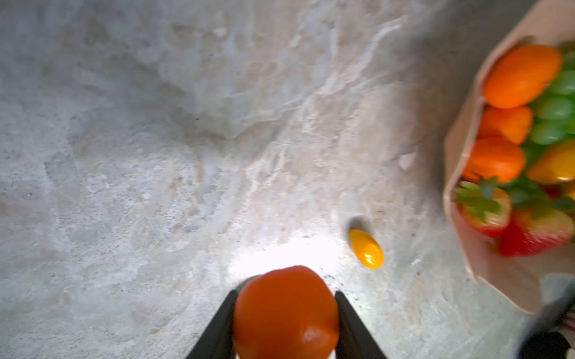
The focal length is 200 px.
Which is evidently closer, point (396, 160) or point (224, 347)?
point (224, 347)

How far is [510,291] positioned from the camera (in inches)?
7.13

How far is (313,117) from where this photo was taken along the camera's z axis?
0.167m

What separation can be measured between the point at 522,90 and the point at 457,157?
0.082 meters

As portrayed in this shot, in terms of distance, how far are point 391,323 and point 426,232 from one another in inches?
4.37

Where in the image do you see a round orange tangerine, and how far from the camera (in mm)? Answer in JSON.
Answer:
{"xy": [285, 313], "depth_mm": 69}

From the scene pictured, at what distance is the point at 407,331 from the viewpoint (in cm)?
25.1

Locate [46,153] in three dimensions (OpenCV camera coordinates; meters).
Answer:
(-0.155, -0.020, 0.132)

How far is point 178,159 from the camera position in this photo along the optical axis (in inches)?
5.93

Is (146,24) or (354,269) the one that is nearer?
(146,24)

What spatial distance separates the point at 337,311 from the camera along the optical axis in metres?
0.078

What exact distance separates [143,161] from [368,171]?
0.613 ft

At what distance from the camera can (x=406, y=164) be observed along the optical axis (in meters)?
0.197

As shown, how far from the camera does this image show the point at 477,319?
27.8 centimetres

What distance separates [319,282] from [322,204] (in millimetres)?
110

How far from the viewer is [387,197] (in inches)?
7.90

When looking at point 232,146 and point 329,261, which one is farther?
point 329,261

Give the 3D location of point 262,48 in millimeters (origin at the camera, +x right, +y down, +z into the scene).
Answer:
(-15, -93, 148)
